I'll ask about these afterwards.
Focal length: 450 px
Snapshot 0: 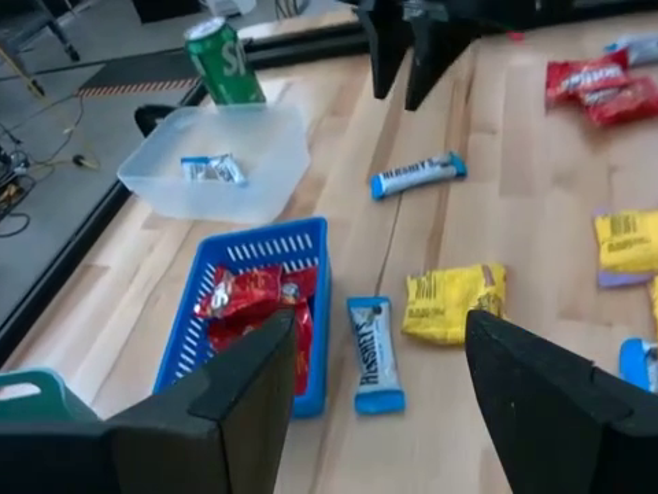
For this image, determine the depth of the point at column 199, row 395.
2.5 inches.
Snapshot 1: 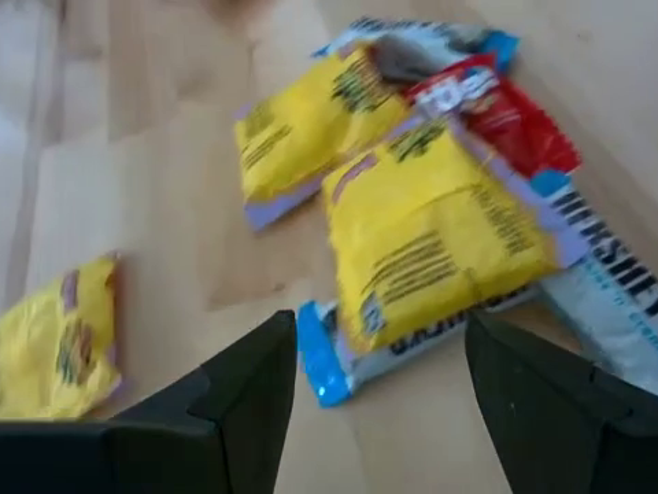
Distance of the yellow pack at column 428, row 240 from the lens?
5.1 inches.
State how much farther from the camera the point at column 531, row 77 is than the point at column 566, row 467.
4.8 inches.
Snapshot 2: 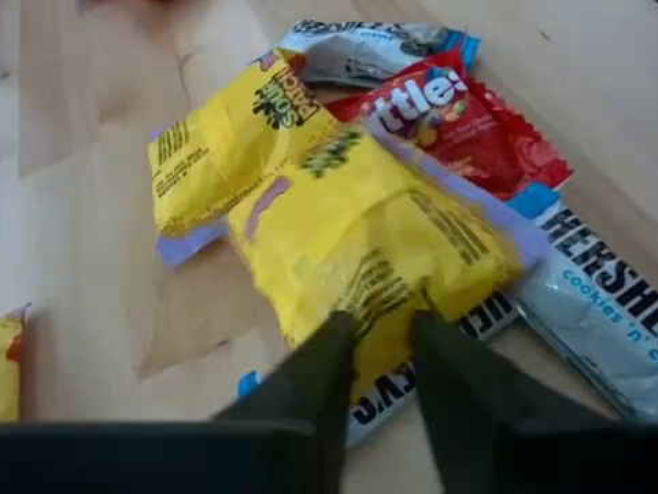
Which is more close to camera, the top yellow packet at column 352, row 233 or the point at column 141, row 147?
The top yellow packet at column 352, row 233.
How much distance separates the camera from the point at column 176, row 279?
6.2 inches.
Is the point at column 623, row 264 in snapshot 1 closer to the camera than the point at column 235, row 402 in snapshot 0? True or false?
False.
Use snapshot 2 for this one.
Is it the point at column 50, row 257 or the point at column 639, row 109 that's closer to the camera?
The point at column 639, row 109.
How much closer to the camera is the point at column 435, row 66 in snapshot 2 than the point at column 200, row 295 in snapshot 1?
1.2 inches.
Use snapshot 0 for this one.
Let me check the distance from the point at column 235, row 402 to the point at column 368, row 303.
11.1 inches.
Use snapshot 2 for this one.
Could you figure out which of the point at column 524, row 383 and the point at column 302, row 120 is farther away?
The point at column 302, row 120.
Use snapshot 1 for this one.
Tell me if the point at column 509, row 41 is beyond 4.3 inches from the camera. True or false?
True.
